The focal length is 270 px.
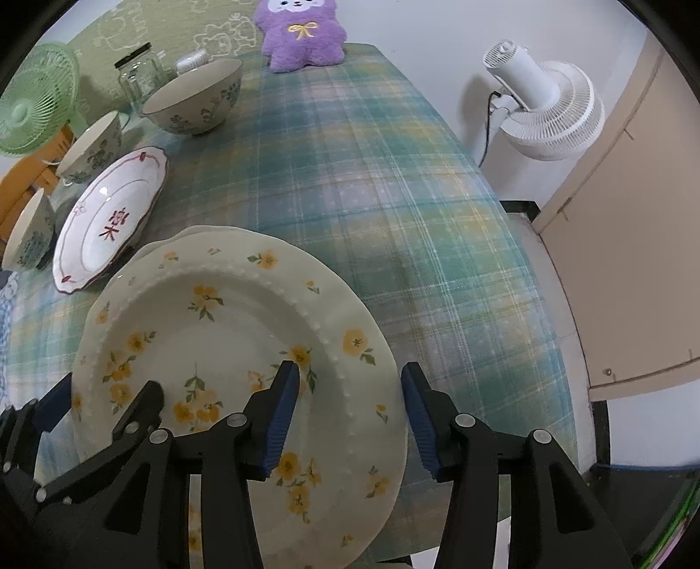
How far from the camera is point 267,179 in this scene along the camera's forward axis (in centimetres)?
20.9

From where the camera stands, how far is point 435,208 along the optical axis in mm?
197

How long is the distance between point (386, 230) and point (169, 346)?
0.164 metres

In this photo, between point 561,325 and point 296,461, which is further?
point 561,325

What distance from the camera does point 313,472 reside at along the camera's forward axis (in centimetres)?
10.2

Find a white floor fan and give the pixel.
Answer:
(547, 114)

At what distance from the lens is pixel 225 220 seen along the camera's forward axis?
0.195 meters

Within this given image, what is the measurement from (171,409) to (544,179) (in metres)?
1.323

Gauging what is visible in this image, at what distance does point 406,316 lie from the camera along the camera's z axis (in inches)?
6.55

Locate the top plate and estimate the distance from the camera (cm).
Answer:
(219, 324), 13.8 cm

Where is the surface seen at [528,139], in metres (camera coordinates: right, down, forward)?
(0.369, -0.328, 0.387)

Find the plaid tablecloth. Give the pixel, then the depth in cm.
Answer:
(371, 183), 20.6 cm

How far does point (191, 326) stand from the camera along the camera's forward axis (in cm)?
13.8

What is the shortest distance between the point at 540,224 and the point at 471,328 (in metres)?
1.257

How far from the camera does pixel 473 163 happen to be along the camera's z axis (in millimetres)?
220

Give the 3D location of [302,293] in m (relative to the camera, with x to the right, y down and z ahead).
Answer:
(-0.021, -0.003, 0.125)

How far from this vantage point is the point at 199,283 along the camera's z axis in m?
0.134

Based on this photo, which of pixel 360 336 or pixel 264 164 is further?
pixel 264 164

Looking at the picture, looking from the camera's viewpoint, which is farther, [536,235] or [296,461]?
[536,235]

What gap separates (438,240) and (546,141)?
44.8cm
